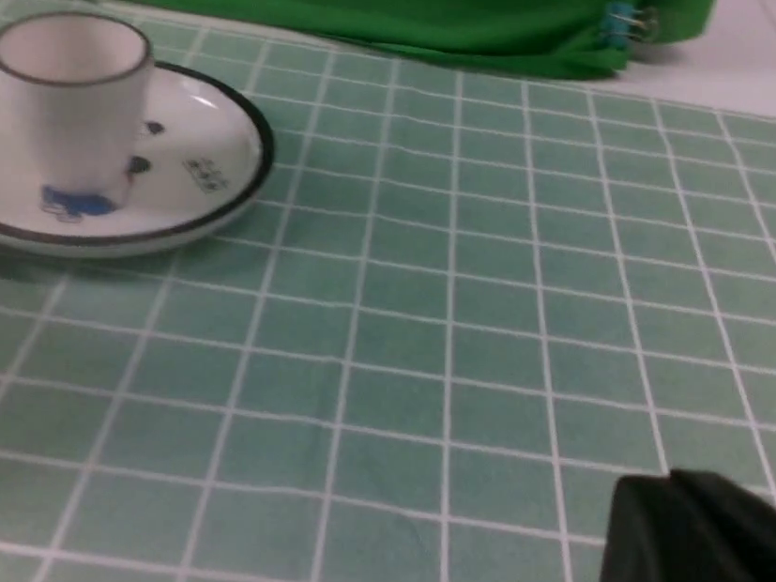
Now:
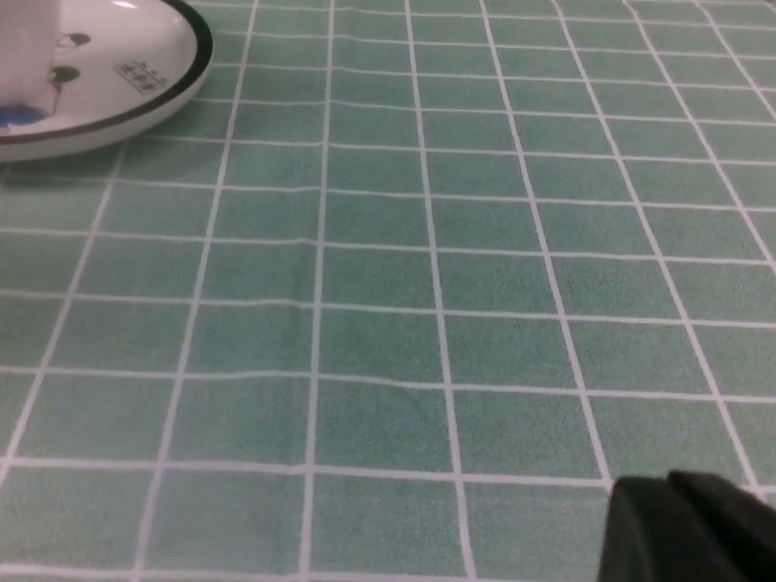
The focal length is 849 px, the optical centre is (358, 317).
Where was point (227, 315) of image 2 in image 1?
[256, 428]
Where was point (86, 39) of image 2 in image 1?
[161, 129]
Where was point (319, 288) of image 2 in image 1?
[341, 409]
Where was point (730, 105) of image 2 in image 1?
[744, 256]
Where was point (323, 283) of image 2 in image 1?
[345, 403]
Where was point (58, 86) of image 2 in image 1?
[131, 178]
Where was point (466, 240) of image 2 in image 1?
[479, 371]
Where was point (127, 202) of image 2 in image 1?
[180, 302]
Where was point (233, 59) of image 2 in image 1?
[291, 161]
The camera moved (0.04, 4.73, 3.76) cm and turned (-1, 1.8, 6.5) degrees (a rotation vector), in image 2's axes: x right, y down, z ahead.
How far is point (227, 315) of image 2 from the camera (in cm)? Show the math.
Same point in image 1: (256, 428)
Lens distortion: small
Without the rotation = (256, 428) rotated by (1, -1.8, -6.5) degrees = (242, 426)
Disparity in y = 426 - 315 = 111 px
Pixels from centre = 426 - 317 = 109 px
Depth = (focal length × move down - pixels from centre × move ahead) / disparity = (849 × 4.73 - 109 × 3.76) / 111 = (4015.77 - 409.84) / 111 = 3605.93 / 111 = 32.5 cm
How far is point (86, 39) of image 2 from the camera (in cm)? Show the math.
Same point in image 1: (161, 129)
Lens distortion: small
Without the rotation = (161, 129) rotated by (1, -1.8, -6.5) degrees = (111, 137)
Disparity in y = 137 - 39 = 98 px
Pixels from centre = 137 - 317 = -180 px
Depth = (focal length × move down - pixels from centre × move ahead) / disparity = (849 × 4.73 - (-180) × 3.76) / 98 = (4015.77 - (-676.8)) / 98 = 4692.57 / 98 = 47.9 cm
